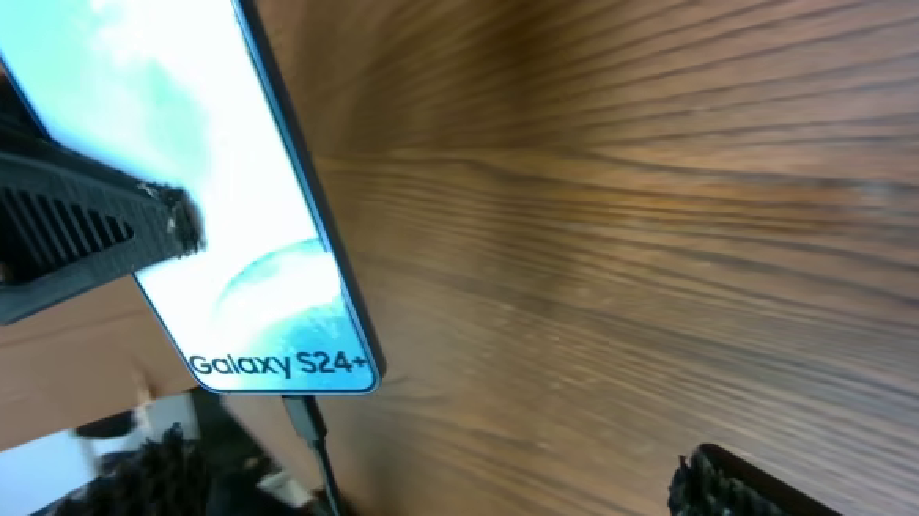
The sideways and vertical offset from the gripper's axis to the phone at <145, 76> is 3 in to the left and 3 in up.
